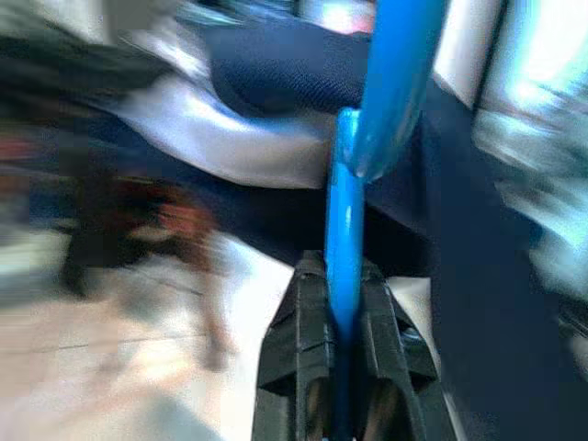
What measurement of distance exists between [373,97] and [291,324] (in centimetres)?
4.4

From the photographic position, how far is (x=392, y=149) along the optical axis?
71 millimetres

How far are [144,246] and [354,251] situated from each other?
869 millimetres

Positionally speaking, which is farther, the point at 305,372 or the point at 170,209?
the point at 170,209

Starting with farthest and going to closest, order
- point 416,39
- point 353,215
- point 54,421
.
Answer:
point 54,421
point 353,215
point 416,39

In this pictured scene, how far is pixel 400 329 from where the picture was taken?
0.07 m

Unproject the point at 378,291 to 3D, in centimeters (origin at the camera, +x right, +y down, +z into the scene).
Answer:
(1.7, 1.6, 7.6)

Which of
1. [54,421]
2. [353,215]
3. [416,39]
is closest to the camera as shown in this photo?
[416,39]

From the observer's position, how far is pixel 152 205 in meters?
0.85

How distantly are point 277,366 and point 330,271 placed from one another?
0.88 inches

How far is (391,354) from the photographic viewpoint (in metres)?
0.06

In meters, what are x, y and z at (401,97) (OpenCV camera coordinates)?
(0.018, -0.020, 0.063)

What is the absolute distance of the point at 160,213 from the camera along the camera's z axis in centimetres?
86.0

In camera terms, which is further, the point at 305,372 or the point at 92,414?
the point at 92,414

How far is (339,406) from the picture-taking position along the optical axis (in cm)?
7.0

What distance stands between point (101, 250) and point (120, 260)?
0.05 m

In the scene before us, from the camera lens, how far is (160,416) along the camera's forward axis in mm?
865

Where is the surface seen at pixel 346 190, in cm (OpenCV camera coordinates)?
(1.1, -0.5, 8.1)

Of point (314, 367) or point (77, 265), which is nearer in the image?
point (314, 367)

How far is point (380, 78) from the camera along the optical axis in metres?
0.06

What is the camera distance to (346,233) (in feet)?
0.26
